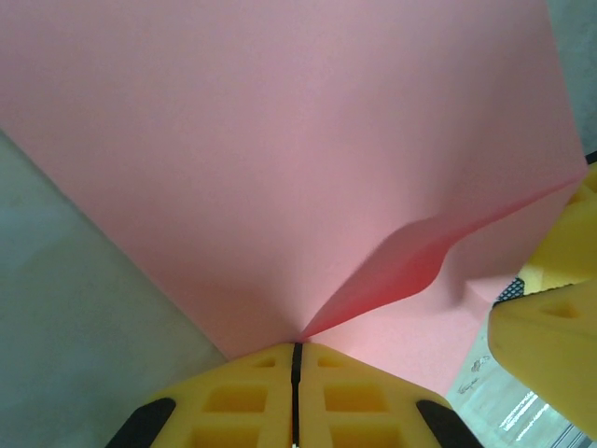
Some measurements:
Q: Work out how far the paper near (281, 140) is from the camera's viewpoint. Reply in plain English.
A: Its depth is about 7.0 cm.
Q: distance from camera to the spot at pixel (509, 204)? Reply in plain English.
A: Around 11.4 cm.
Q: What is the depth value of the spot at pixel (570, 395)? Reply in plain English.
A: Depth: 7.3 cm.
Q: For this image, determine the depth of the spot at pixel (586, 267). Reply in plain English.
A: Roughly 9.7 cm.
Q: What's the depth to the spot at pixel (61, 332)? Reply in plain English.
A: That's 6.3 cm.
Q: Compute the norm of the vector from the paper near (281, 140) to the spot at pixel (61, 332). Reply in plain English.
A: It's about 5.2 cm.
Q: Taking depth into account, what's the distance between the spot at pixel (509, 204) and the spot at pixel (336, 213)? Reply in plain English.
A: About 6.7 cm apart.
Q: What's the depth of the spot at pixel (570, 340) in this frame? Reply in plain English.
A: Approximately 6.8 cm.
